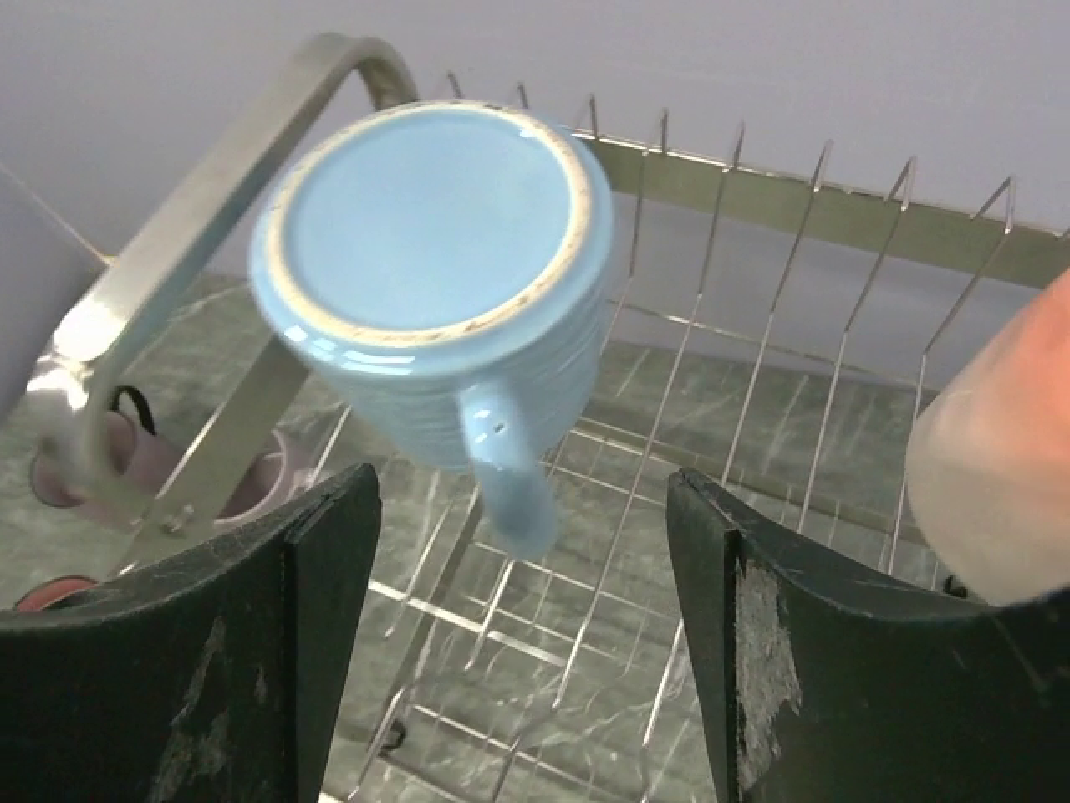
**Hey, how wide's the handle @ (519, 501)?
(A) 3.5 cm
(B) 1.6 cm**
(B) 1.6 cm

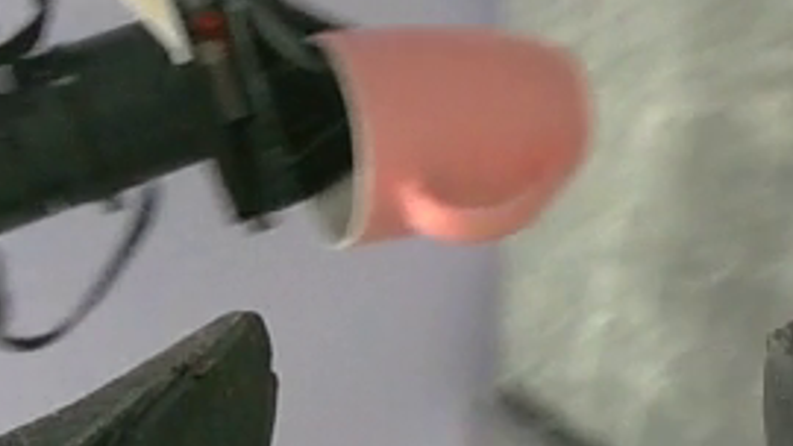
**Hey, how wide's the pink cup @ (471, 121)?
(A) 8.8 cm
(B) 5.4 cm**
(A) 8.8 cm

